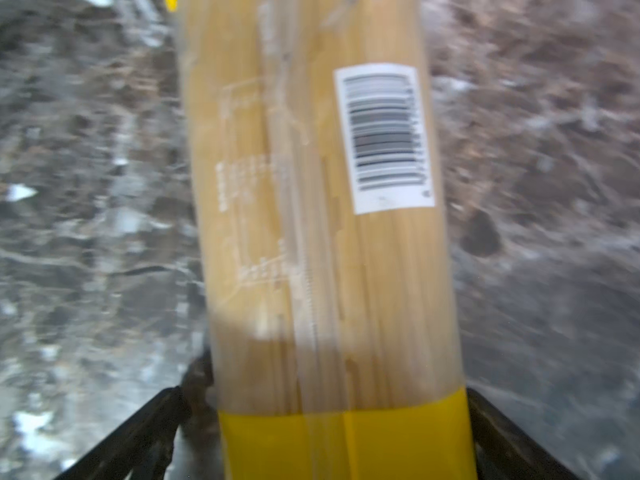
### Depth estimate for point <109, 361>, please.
It's about 9.7 centimetres away.

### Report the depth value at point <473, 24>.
Roughly 11.1 centimetres.

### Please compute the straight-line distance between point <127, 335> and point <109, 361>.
It comes to 1.1 centimetres.

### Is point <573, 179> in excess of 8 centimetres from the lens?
yes

